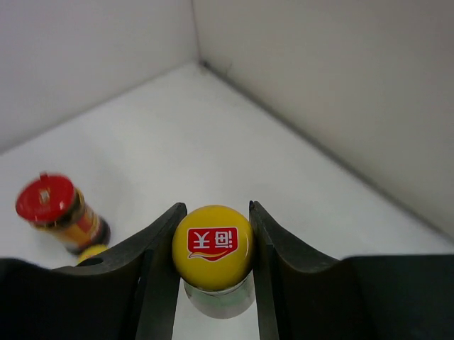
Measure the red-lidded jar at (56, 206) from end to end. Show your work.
Physical size ≈ 13.2 cm
Edges: (28, 185), (103, 243)
Size in pixels = √((103 - 28)² + (243 - 185)²) = 95 px
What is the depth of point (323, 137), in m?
0.534
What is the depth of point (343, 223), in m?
0.440
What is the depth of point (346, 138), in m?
0.494
